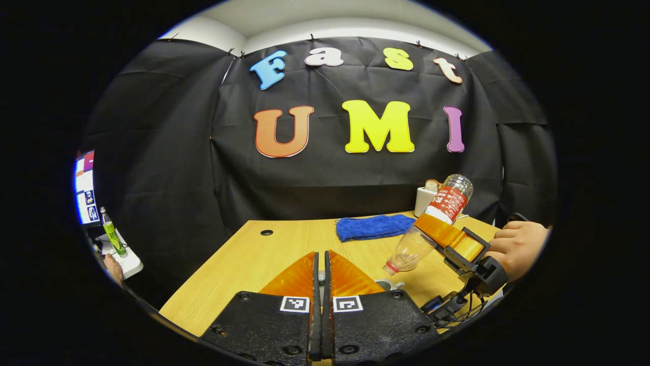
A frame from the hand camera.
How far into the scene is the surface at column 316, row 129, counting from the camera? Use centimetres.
The surface at column 316, row 129 sits about 70.8 centimetres away.
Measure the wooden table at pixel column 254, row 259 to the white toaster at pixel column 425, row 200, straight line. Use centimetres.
70.0 centimetres
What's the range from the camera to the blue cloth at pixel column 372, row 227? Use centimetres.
56.5 centimetres, roughly.
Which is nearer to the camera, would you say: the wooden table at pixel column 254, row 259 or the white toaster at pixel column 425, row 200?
The wooden table is nearer the lens.
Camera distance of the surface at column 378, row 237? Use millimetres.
About 526 millimetres from the camera.
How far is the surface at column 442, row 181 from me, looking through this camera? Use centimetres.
Close to 67.9 centimetres.
